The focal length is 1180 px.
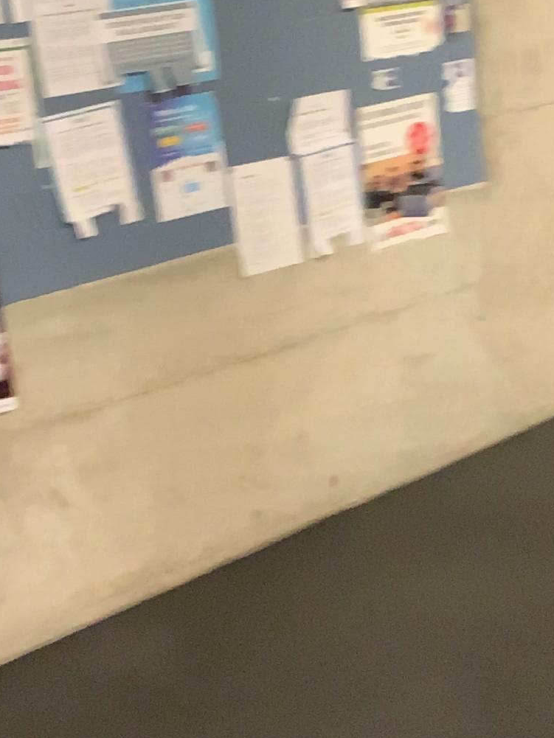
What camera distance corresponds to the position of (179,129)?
2895 mm

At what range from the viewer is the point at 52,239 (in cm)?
274

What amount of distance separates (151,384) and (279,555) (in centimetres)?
62

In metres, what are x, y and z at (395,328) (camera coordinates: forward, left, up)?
(3.44, -0.35, 0.12)

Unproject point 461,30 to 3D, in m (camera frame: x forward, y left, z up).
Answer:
(3.38, -0.54, 0.98)

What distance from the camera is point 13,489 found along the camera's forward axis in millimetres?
2798

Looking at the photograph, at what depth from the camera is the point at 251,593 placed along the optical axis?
9.98 ft

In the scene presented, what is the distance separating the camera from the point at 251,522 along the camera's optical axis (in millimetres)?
3245

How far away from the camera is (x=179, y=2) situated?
2.83 meters

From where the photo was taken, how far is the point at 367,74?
3211 mm

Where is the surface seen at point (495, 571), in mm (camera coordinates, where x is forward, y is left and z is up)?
(3009, -551, -513)

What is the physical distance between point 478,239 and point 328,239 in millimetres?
581

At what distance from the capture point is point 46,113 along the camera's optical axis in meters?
2.68

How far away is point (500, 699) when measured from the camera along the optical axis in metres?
2.49
